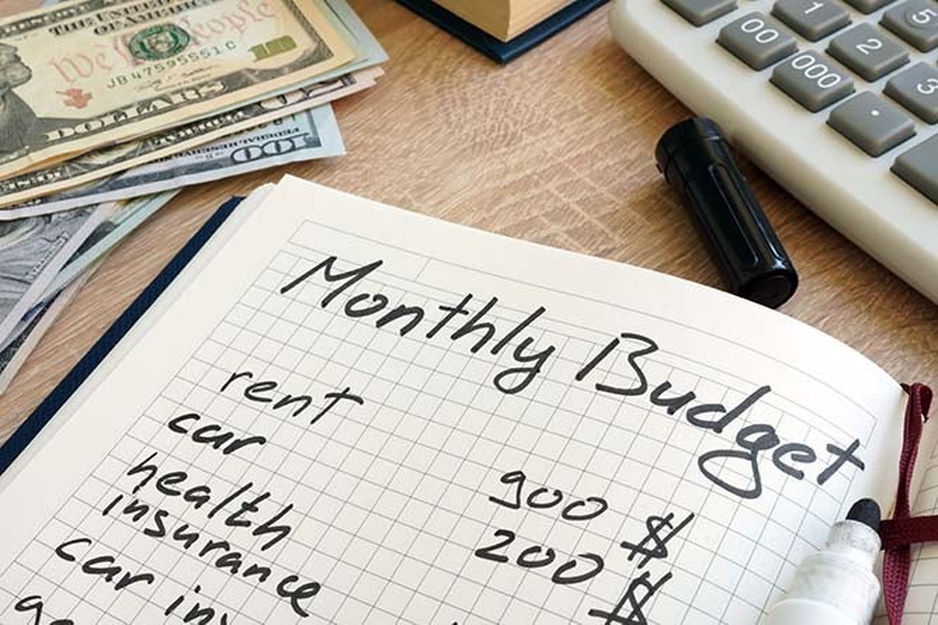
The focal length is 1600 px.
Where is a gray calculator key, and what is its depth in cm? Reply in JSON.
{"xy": [872, 124], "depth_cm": 35.7}
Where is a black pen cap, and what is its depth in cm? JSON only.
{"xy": [726, 212], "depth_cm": 35.4}
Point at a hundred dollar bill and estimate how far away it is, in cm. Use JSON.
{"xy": [208, 162], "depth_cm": 39.4}
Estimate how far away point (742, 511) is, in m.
0.299
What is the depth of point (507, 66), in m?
0.415
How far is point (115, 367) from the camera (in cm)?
34.0
